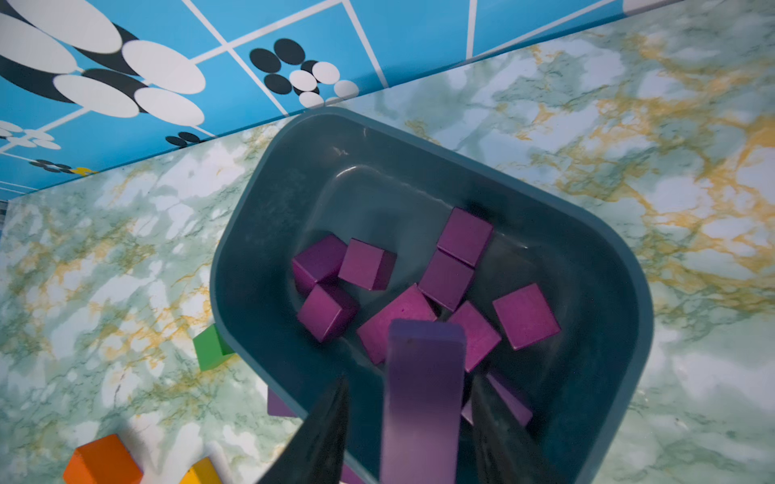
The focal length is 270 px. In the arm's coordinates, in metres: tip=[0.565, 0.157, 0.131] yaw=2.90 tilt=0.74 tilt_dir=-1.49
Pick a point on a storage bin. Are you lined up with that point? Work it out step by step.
Storage bin: pixel (259, 235)
Where the gripper would land if it went straight down: (447, 345)
Offset right in the image: about -0.141 m
Offset up in the image: about 0.078 m
Image right, in the arm's axes = (cos(yaw), sin(yaw)) = (cos(2.90), sin(2.90)) = (-0.971, 0.239)
Image up, in the arm's axes = (-sin(yaw), cos(yaw)) = (-0.239, -0.971)
Move = offset right * image right + offset up * image up = -0.141 * (-0.971, 0.239) + 0.078 * (-0.239, -0.971) = (0.118, -0.109) m
Goal = tip + move = (0.565, 0.157) + (0.118, -0.109) = (0.683, 0.048) m
Distance to move = sqrt(0.118^2 + (-0.109)^2) = 0.161 m
Lined up (within 0.02 m)? 0.161 >= 0.02, so no
